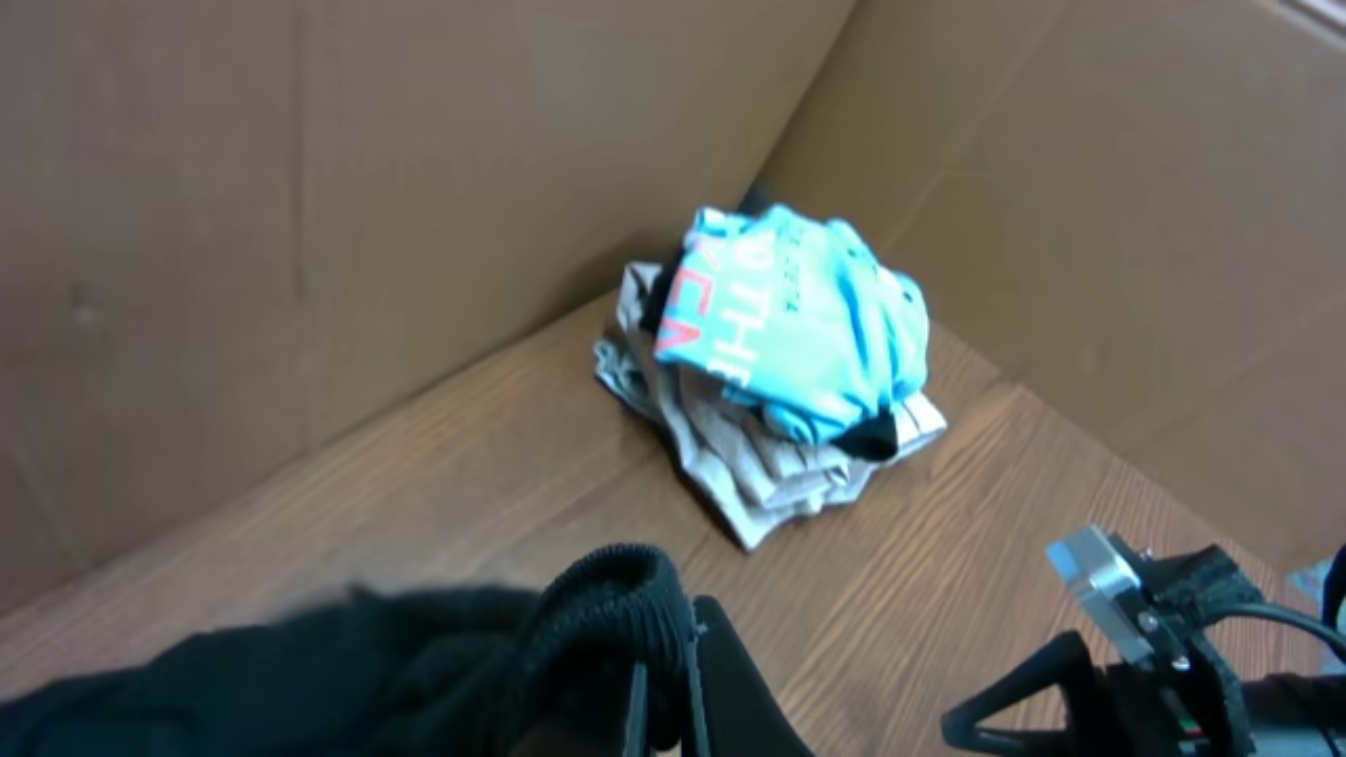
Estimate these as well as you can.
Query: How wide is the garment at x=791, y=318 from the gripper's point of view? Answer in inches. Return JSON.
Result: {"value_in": 9.3}
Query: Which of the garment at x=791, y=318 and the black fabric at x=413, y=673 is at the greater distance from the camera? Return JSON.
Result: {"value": "garment"}
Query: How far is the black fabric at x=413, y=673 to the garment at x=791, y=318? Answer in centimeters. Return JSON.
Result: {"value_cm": 36.2}
